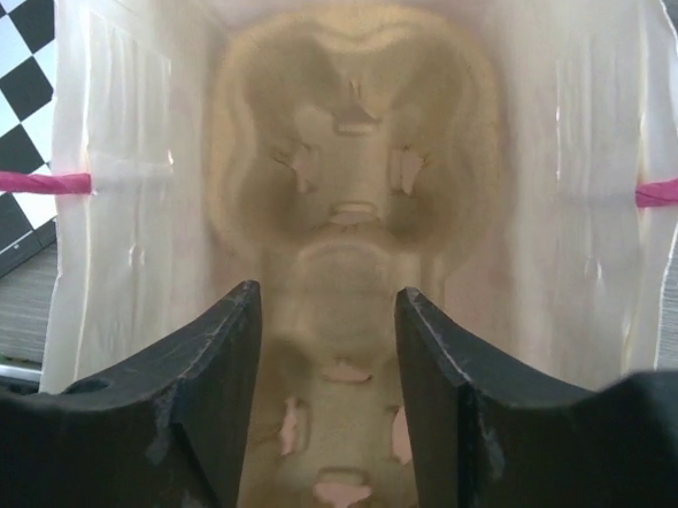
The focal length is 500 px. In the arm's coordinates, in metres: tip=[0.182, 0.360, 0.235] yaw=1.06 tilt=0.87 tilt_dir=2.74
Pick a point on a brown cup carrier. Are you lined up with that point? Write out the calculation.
Brown cup carrier: pixel (388, 79)
Going straight down, the gripper lands at: (368, 260)
Error right in the image ≈ 0.019 m
Error up in the image ≈ 0.067 m
Image right, in the arm's axes = (cos(yaw), sin(yaw)) = (cos(1.06), sin(1.06)) = (0.489, 0.872)
Image up, in the arm's axes = (-sin(yaw), cos(yaw)) = (-0.872, 0.489)
Move = error right × image right + error up × image up = 0.019 × (0.489, 0.872) + 0.067 × (-0.872, 0.489) = (-0.049, 0.049) m
New position = tip + move = (0.182, 0.360) + (-0.049, 0.049) = (0.133, 0.409) m
Length of the move = √((-0.049)² + 0.049²) = 0.069 m
Lined up (within 0.02 m)? 0.069 ≥ 0.02, so no
